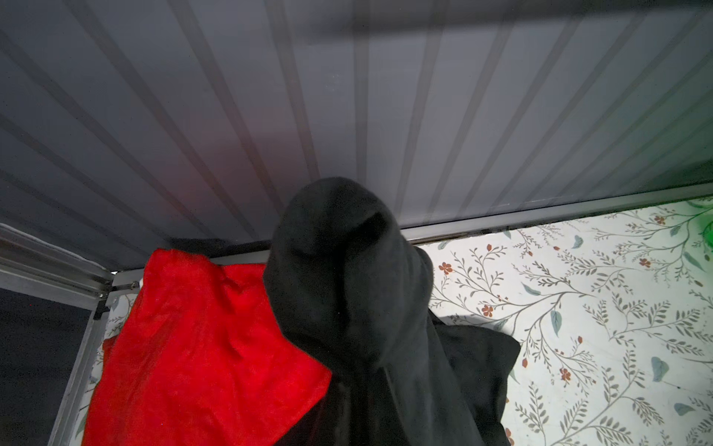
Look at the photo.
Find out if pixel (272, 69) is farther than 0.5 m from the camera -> No
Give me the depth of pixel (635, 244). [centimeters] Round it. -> 39 cm
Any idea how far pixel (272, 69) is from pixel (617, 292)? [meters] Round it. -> 0.51 m
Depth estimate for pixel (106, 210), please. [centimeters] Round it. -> 29 cm
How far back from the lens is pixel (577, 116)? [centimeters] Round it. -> 28 cm
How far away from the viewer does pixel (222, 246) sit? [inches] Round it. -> 16 in
